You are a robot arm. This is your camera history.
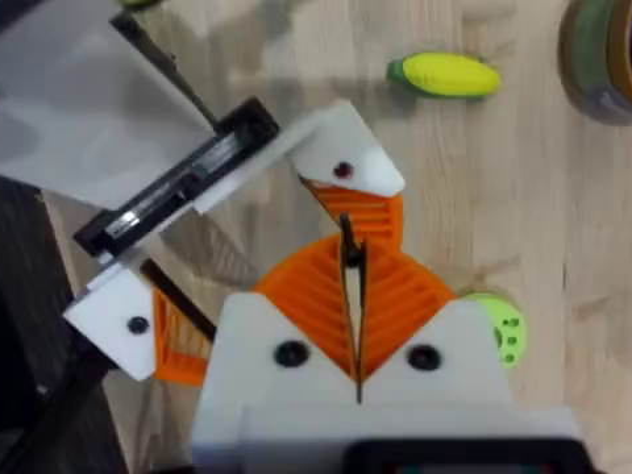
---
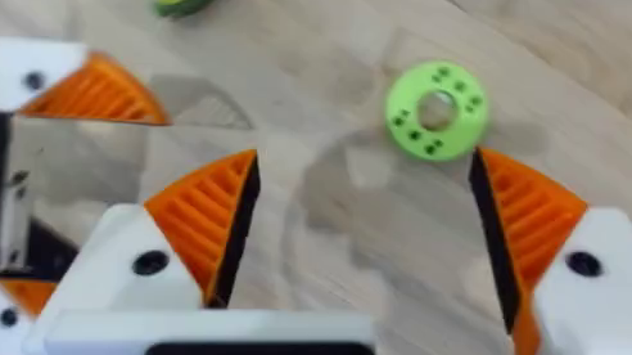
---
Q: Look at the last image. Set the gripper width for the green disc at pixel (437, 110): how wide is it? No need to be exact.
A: Somewhere near 89 millimeters.
